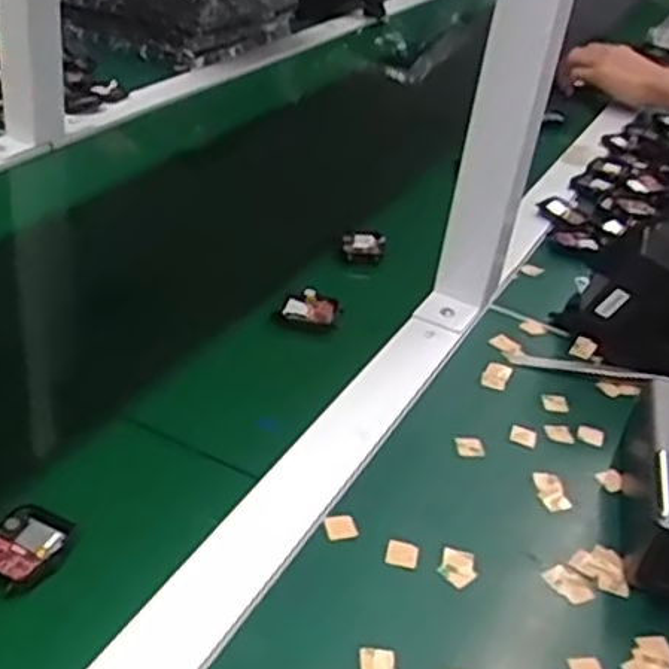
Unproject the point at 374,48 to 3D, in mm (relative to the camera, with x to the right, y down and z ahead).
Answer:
(82, -581, 1749)

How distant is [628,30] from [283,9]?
4.503 ft

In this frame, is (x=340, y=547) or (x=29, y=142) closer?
(x=340, y=547)

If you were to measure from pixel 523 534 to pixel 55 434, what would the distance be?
2.080 feet

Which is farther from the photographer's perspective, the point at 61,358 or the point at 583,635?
the point at 61,358

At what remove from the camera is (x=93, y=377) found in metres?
0.91

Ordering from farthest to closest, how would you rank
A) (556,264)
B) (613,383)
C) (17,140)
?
1. (17,140)
2. (556,264)
3. (613,383)

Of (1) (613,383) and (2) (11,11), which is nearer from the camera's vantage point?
(1) (613,383)

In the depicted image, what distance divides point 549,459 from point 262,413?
17.8cm

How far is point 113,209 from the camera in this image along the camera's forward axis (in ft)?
2.65

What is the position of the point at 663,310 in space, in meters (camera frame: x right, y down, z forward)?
(0.224, -0.016, 0.597)

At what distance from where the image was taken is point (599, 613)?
0.45 meters

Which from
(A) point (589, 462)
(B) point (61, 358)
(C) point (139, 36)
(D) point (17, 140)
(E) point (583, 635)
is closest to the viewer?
(E) point (583, 635)

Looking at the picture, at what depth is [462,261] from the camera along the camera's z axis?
101.3 cm

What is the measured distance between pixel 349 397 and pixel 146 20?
0.70 meters

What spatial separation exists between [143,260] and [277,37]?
605mm

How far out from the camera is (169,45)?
110.0 centimetres

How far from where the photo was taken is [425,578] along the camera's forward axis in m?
0.45

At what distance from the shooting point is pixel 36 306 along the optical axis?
89.1cm

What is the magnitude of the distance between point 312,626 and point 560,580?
5.32 inches

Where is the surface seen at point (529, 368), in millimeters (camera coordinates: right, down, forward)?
(137, 24, 614)

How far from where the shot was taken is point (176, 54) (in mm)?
1104

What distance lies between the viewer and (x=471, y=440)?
0.54 meters
